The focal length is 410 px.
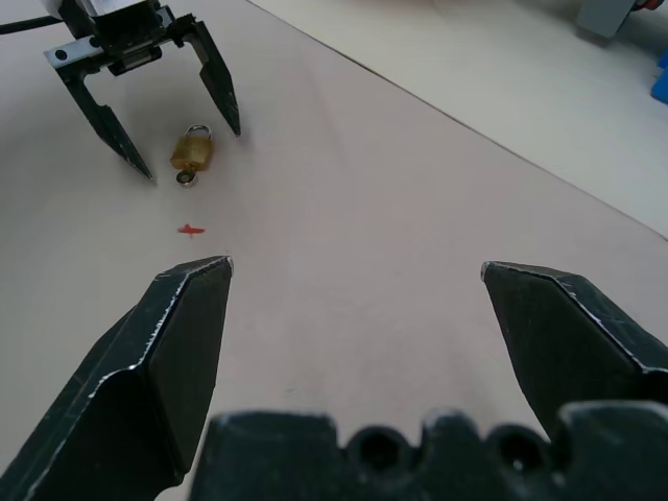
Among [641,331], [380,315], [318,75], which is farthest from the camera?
[318,75]

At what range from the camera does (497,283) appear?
0.096m

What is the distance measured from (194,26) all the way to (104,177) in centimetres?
11.3

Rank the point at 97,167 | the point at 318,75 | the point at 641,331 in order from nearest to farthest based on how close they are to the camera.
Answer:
the point at 641,331, the point at 97,167, the point at 318,75

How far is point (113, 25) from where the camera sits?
0.233m

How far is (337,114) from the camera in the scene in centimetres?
32.4

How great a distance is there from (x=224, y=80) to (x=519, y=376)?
0.261 meters

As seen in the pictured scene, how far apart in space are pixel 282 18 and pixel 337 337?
0.337 metres

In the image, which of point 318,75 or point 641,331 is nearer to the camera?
point 641,331

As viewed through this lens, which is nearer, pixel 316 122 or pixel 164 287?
pixel 164 287

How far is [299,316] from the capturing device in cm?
22.1

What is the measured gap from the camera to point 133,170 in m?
0.274

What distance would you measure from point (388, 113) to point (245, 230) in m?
0.158

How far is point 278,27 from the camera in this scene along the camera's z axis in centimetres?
39.4

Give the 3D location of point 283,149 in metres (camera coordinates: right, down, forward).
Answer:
(-0.032, -0.071, 0.296)

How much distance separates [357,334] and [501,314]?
0.415 feet

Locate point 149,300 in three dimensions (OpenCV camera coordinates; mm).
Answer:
(-30, 8, 69)

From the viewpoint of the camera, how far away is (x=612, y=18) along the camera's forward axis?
1.308ft

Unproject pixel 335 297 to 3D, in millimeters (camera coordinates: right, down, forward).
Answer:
(4, 26, 229)

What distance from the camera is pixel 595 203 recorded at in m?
0.292

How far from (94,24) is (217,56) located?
7.2 centimetres

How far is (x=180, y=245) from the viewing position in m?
0.244

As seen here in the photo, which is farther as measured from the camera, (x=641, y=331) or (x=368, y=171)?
(x=368, y=171)
